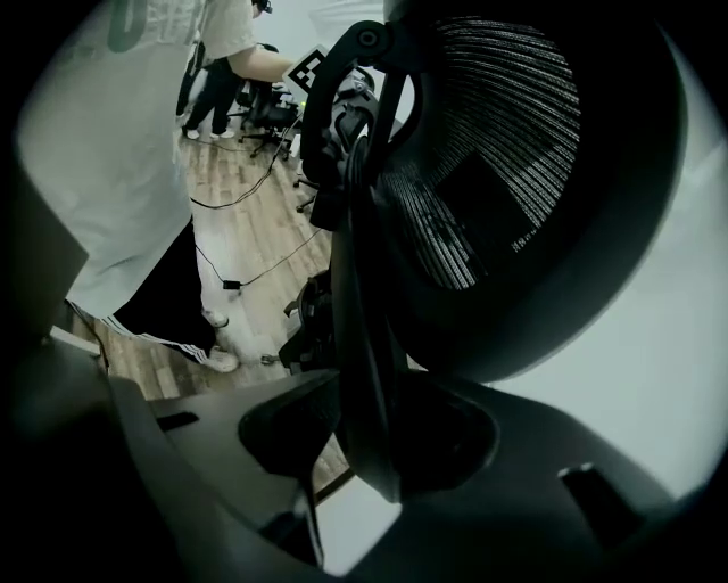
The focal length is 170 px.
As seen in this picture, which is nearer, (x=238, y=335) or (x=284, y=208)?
(x=238, y=335)

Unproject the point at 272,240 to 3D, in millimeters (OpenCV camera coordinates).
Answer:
(-669, -351, 1129)

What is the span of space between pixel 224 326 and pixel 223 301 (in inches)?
5.90

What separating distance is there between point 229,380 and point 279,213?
1.23 meters

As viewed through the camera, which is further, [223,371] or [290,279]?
[290,279]

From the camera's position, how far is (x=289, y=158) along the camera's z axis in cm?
164.0

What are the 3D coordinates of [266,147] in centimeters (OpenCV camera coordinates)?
(-117.5, -169.6, 153.6)

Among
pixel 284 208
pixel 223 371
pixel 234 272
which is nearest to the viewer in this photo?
pixel 223 371

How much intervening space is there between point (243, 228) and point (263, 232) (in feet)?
0.47

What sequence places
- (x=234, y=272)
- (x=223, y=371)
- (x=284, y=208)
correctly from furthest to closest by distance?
1. (x=284, y=208)
2. (x=234, y=272)
3. (x=223, y=371)

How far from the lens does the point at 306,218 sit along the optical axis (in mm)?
1387

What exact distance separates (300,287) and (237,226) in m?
0.66

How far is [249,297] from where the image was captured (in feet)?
2.94

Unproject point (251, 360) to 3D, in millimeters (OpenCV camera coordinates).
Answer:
(-592, 371, 767)

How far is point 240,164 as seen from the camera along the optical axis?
1239 millimetres

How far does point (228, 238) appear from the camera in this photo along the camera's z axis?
95.0 centimetres

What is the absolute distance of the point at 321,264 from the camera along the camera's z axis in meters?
1.27

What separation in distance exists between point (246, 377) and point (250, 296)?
45.2 centimetres

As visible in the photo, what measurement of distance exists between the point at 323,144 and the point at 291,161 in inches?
80.85

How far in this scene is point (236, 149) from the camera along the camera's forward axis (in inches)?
50.77

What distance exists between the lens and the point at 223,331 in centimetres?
74.4

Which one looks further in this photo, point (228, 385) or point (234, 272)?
point (234, 272)

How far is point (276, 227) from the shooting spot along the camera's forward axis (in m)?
1.19
